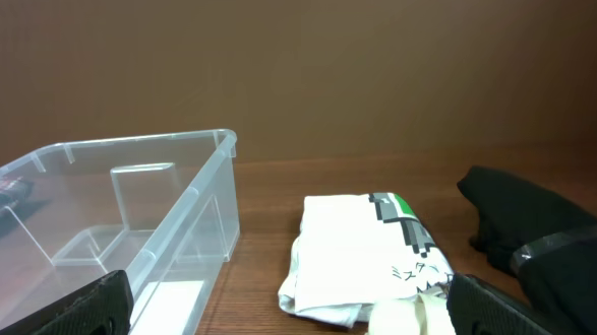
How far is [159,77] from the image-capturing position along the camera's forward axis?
0.589 m

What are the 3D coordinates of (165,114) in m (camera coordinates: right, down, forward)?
(-0.251, -0.101, 0.620)

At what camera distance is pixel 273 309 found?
0.323 metres

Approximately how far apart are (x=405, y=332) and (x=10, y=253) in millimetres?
422

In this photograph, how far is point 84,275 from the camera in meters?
0.393

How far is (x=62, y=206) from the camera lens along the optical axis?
44.3 cm

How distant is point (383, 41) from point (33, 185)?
0.534 meters

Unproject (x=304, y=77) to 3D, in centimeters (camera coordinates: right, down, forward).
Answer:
(1.0, -15.5, 56.7)

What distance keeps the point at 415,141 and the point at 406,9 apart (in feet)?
0.740

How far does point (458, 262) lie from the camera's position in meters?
0.350

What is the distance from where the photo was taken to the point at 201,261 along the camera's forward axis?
33.2cm

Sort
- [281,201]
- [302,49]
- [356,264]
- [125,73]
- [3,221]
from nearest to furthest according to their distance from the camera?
[356,264] → [3,221] → [281,201] → [302,49] → [125,73]

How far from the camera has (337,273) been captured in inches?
12.27

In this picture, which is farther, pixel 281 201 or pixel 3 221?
pixel 281 201

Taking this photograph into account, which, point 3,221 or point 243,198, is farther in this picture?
point 243,198

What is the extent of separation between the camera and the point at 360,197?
432mm

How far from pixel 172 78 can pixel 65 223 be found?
29.1 cm

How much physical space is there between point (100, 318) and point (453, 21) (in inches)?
22.90

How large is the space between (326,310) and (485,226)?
0.182 metres

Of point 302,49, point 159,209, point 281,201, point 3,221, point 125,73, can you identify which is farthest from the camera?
point 125,73

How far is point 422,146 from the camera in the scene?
61.0 cm

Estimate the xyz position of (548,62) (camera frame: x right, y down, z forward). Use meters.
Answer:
(0.403, -0.170, 0.527)
